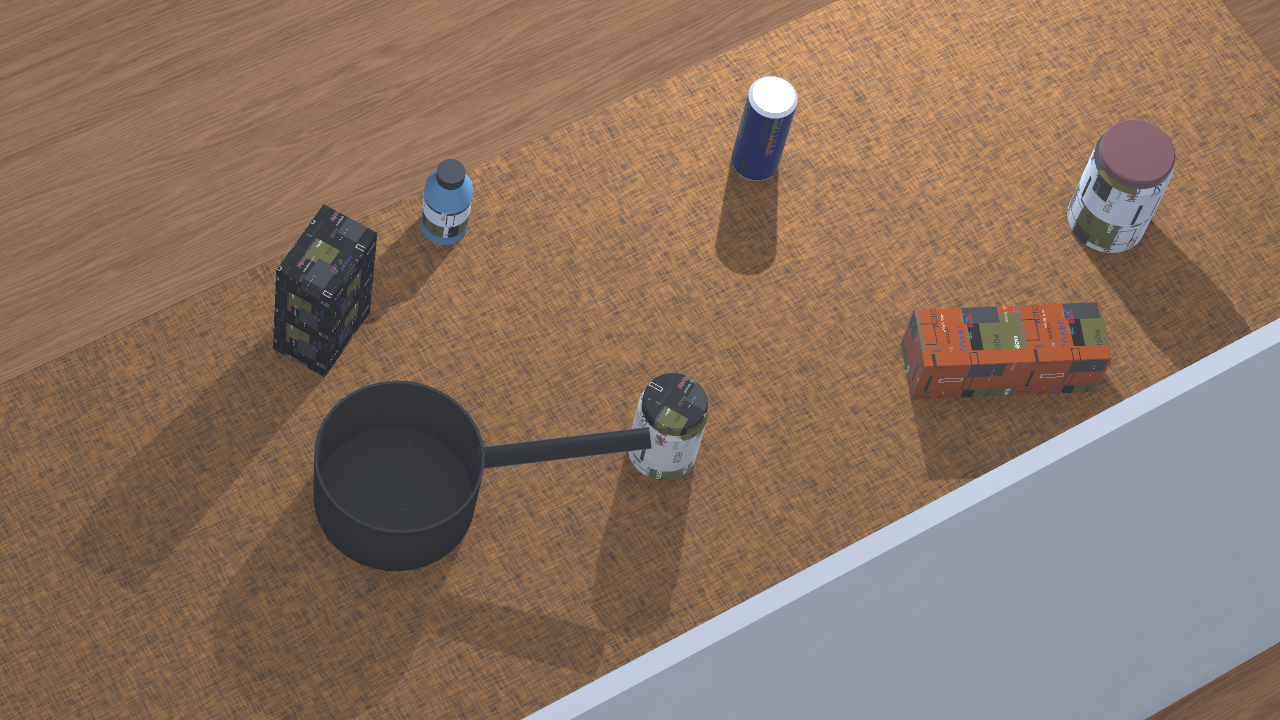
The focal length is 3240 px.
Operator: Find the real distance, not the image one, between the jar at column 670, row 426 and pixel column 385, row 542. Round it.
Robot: ~0.3 m
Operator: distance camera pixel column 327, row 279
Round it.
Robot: ~3.2 m
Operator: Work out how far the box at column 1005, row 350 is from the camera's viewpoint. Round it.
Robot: ~3.4 m
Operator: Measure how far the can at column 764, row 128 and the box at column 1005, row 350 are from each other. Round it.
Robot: ~0.3 m
